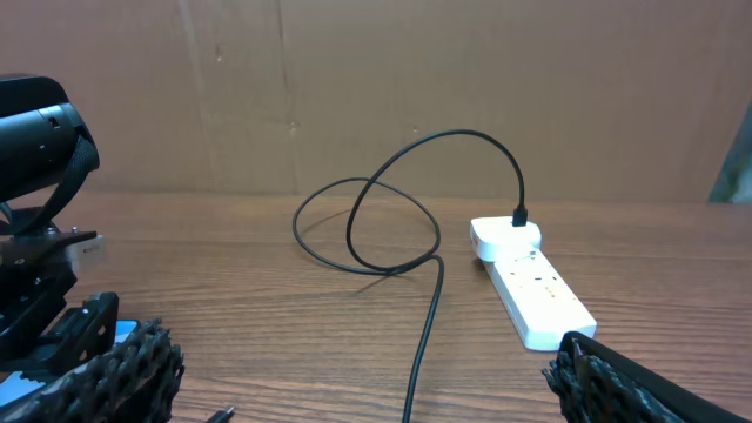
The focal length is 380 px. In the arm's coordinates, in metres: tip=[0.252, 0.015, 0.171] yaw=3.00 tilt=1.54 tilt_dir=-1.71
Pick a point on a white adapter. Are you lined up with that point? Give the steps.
White adapter: pixel (546, 310)
Where the gripper would land if lowered straight down: below the picture
Error right in the picture ≈ 0.152 m
Error up in the picture ≈ 0.195 m
Picture right, in the arm's axes = (cos(yaw), sin(yaw)) = (cos(3.00), sin(3.00)) = (-0.990, 0.141)
Picture up, in the arm's axes = (-sin(yaw), cos(yaw)) = (-0.141, -0.990)
Move = error right × picture right + error up × picture up = 0.152 × (-0.990, 0.141) + 0.195 × (-0.141, -0.990) = (-0.178, -0.172) m
Goal = tip + move = (0.252, 0.015) + (-0.178, -0.172) = (0.074, -0.157) m
Distance to move = √((-0.178)² + (-0.172)²) = 0.248 m
Lined up (within 0.02 m)? 0.248 ≥ 0.02, so no
